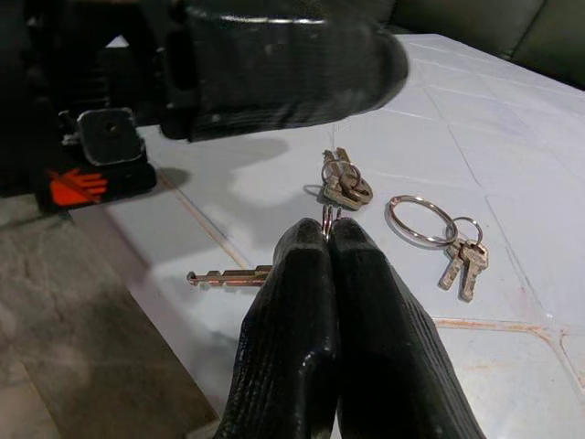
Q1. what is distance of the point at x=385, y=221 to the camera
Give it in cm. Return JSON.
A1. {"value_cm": 20}

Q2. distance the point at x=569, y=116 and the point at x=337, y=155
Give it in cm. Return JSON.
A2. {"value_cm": 39}

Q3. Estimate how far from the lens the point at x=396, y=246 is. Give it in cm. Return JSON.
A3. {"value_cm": 18}

